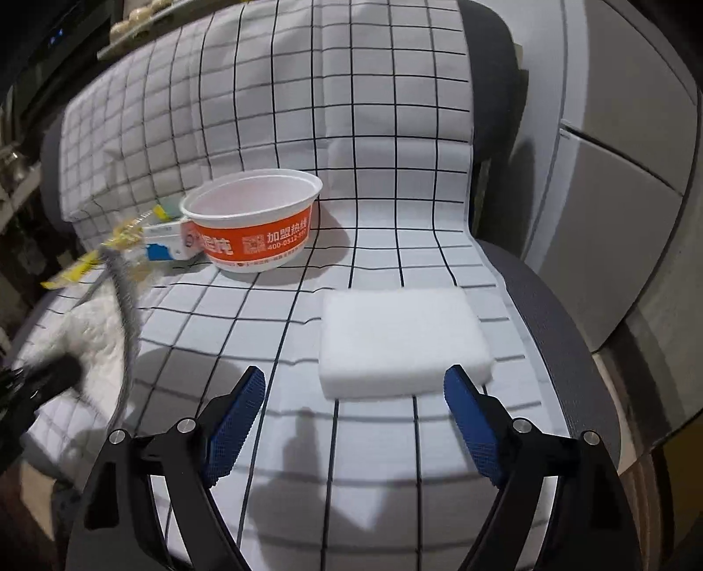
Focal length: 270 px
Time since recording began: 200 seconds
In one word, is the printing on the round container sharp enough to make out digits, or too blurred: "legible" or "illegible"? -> Legible
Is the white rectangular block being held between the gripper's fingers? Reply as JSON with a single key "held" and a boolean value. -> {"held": false}
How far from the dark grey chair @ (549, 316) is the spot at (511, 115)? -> 0.24 meters
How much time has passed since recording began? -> 200 seconds have passed since recording began.
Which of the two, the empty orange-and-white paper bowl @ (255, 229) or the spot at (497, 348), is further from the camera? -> The empty orange-and-white paper bowl @ (255, 229)
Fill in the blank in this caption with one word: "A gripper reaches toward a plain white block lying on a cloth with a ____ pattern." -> Checked
